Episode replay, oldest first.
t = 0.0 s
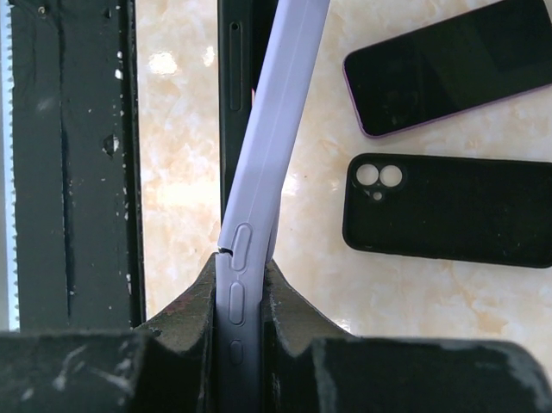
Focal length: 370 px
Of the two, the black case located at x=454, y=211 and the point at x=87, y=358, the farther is the black case located at x=454, y=211.
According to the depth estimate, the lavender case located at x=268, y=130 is 8.1 centimeters from the camera.
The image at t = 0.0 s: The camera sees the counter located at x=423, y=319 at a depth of 29.0 centimeters.
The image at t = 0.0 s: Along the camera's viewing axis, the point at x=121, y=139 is 33.0 centimeters out.
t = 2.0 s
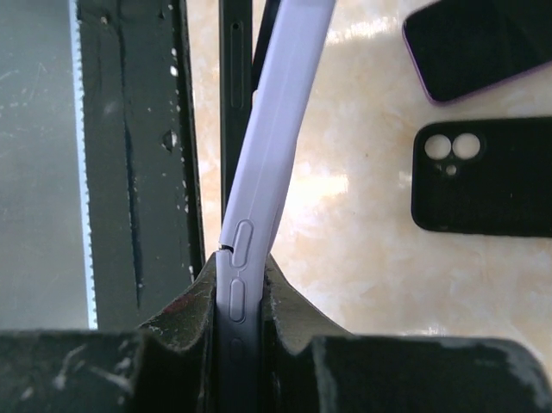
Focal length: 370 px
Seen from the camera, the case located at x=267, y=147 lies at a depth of 8.3 centimeters.
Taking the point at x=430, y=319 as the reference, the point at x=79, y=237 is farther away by 10.7 centimeters.
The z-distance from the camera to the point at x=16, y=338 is 3.3 centimeters.
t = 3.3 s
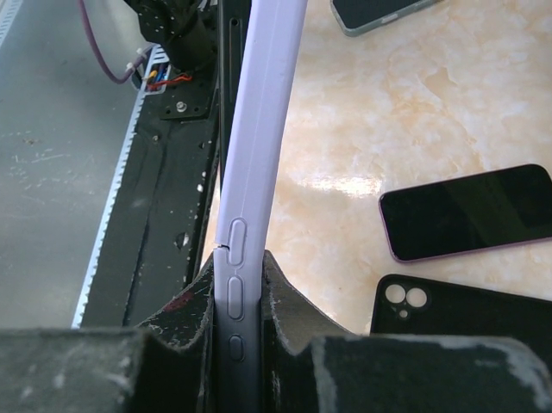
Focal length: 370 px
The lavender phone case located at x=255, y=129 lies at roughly 8.3 centimeters from the camera.
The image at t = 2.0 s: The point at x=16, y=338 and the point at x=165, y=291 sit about 32.2 centimeters from each other.
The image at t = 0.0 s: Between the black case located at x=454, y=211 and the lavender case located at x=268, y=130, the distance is 24.5 centimeters.
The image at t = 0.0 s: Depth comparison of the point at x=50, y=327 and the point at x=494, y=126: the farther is the point at x=50, y=327.
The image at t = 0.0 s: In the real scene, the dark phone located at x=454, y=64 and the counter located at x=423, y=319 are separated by 19.3 centimeters, point to point.
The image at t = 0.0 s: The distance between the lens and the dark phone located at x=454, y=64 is 28.5 centimeters.
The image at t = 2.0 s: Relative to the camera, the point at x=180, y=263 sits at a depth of 33.5 centimeters.
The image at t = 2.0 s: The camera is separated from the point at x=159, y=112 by 34.7 centimeters.
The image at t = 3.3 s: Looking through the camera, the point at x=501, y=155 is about 36.5 centimeters away.
